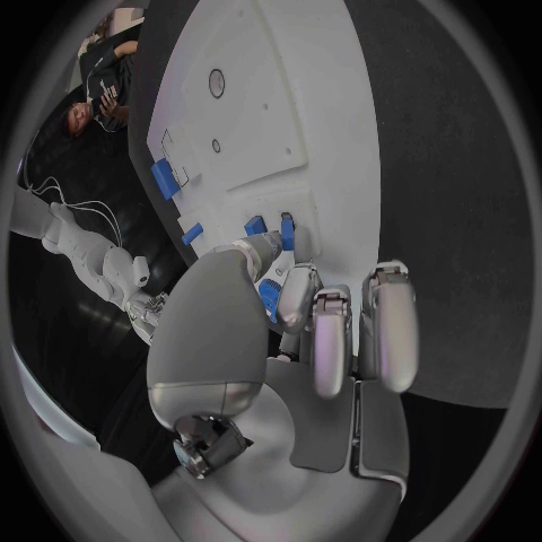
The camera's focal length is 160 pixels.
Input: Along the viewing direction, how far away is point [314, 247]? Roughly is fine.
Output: 14 centimeters
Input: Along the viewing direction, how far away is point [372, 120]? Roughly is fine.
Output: 6 centimeters
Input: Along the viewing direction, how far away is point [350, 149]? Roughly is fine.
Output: 8 centimeters
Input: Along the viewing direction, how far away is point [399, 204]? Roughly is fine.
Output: 8 centimeters
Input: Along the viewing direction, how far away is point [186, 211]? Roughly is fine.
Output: 28 centimeters
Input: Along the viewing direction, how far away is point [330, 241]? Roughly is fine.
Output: 13 centimeters
